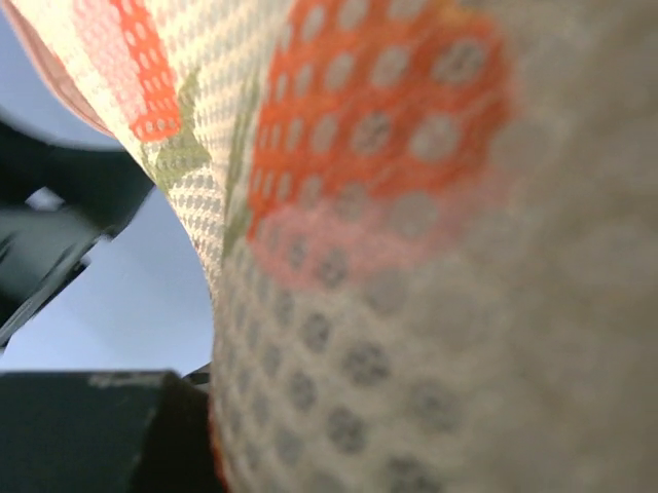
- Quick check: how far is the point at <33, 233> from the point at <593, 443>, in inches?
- About 8 in
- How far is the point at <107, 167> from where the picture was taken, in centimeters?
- About 23 cm
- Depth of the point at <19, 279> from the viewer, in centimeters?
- About 17 cm
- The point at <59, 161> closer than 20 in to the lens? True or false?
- True
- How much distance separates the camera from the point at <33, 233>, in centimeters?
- About 17 cm
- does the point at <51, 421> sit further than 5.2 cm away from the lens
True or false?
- False
